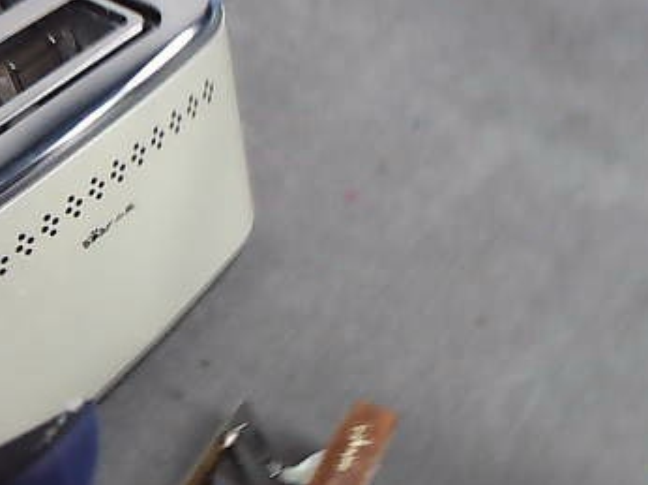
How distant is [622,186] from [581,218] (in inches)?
1.77

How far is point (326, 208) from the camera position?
0.576 meters

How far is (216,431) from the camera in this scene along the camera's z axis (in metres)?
0.468

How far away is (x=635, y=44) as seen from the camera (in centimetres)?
69.0

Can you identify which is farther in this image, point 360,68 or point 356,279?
point 360,68

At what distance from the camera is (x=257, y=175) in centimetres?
60.1

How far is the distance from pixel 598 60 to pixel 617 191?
0.492ft

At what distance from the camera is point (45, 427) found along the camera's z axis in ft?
0.402

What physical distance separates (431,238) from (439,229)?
11 mm

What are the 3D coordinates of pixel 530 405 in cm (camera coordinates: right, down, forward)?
(11.6, 9.2, 47.0)

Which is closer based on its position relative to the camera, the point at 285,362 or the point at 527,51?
the point at 285,362

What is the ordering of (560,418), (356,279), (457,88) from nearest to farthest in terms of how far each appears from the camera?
1. (560,418)
2. (356,279)
3. (457,88)

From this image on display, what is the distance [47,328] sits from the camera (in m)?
0.401

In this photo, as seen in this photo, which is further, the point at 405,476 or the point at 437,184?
the point at 437,184

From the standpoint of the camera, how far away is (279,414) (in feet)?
1.553

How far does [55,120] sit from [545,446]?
0.296 m

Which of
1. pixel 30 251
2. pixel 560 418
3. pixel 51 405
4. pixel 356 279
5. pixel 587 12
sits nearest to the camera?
pixel 30 251

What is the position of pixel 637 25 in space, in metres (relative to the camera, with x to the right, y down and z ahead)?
(0.265, -0.184, 0.706)

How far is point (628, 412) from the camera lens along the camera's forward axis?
46.5 centimetres

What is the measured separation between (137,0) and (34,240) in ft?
0.436

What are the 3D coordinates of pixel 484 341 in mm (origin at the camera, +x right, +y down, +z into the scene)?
(95, 59, 500)

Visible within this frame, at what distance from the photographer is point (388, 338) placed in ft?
1.656

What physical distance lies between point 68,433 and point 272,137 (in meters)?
0.517
